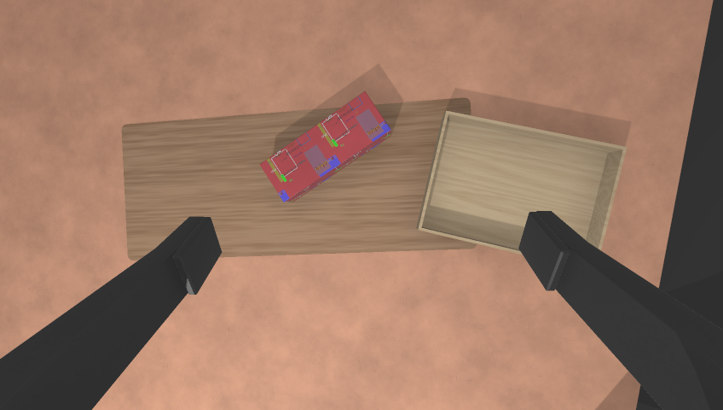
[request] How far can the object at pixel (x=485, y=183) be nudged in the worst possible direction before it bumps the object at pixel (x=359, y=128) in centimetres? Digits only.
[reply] 6.3
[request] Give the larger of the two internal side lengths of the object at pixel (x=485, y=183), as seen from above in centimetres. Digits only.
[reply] 21.4
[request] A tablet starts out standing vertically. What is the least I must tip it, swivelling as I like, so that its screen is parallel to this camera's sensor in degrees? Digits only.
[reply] 85
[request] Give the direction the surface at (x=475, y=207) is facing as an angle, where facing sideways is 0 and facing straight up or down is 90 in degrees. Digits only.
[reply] 90
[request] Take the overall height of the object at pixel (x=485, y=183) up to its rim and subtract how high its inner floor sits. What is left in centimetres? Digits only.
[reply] 2.8
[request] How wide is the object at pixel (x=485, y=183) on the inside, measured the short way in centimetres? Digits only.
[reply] 15.0
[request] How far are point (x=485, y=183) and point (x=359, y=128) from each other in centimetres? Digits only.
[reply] 18.6
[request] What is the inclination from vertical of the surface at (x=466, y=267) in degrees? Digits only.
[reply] 90
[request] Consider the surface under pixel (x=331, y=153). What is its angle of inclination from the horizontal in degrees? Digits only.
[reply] 0
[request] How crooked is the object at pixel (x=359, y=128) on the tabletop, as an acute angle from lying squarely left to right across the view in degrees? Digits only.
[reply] 33
